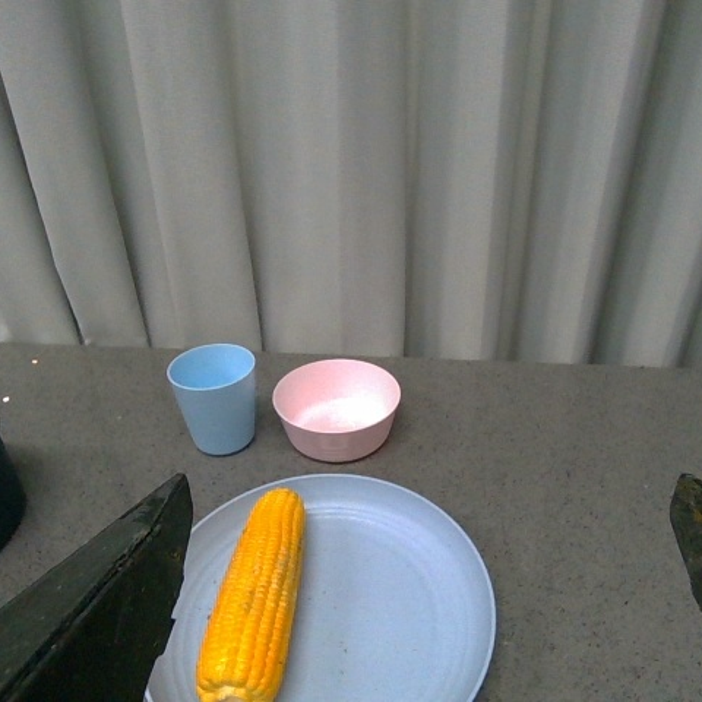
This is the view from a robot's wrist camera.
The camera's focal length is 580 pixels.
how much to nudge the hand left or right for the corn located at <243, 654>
3.1 in to the left

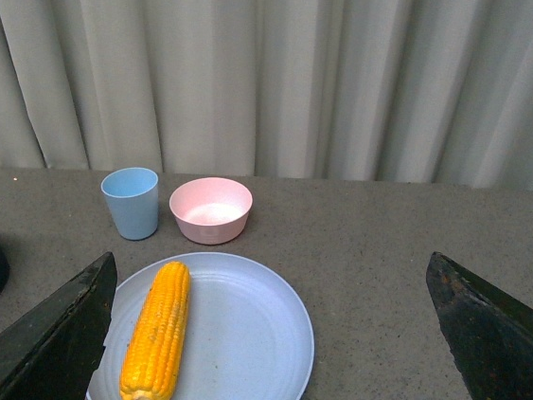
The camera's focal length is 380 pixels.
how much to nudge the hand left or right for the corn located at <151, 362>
3.1 in to the left

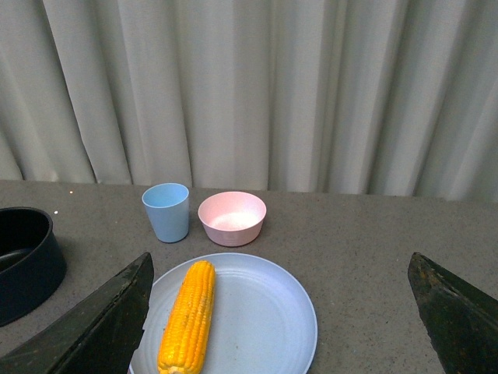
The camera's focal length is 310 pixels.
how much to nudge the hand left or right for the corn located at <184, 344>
3.0 in to the left

